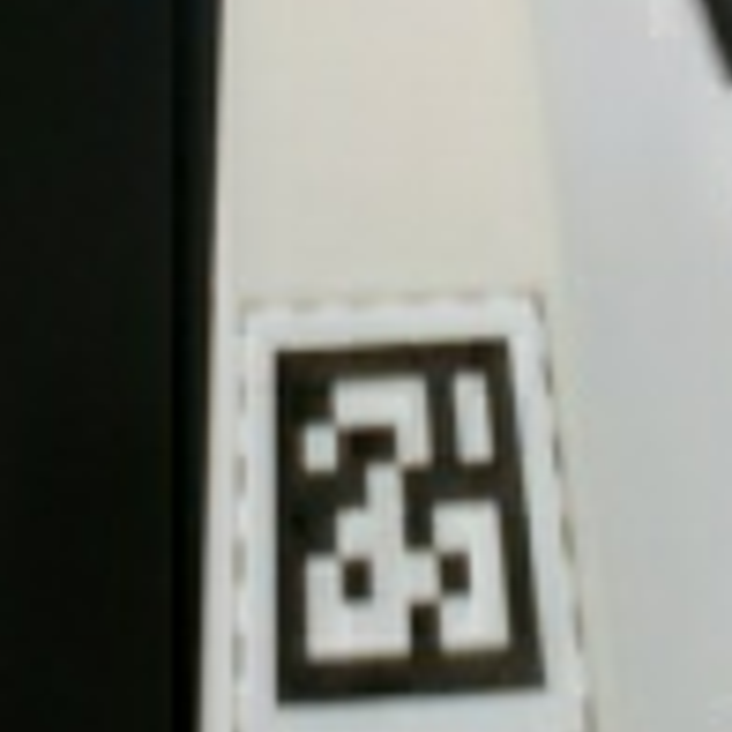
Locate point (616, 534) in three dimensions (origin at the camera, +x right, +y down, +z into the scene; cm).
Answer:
(3.8, 1.4, 17.8)

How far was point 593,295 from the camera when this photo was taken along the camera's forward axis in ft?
0.644

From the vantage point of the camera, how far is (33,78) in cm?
20.3

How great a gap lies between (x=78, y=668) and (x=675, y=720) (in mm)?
84

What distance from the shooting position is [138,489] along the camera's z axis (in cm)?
17.4

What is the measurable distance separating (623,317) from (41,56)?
0.338ft

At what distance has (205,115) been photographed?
20.4cm

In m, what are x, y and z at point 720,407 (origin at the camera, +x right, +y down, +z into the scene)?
(0.057, 0.004, 0.190)

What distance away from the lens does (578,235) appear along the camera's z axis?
20.1 centimetres

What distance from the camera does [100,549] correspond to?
16.9cm

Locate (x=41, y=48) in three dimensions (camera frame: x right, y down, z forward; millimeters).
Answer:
(-57, -31, 206)

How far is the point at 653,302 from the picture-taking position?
19.7cm

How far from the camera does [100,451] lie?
0.176 meters

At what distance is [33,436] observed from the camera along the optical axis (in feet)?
0.575
